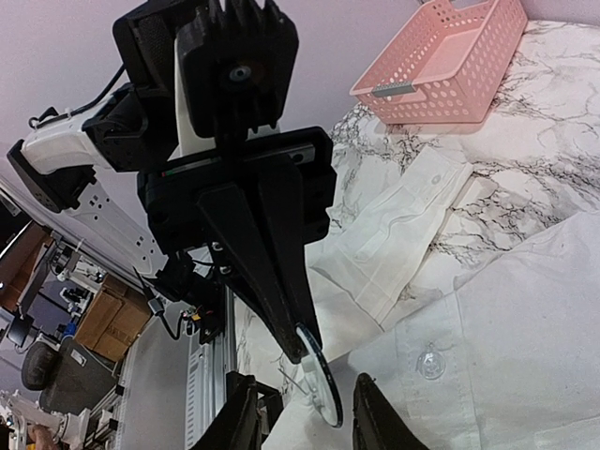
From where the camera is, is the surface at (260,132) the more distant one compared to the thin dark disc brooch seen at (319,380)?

yes

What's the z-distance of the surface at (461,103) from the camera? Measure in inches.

12.9

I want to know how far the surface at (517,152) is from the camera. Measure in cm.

27.6

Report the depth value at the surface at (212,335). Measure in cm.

52.8

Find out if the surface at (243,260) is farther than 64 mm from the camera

yes

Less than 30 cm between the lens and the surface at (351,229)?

no

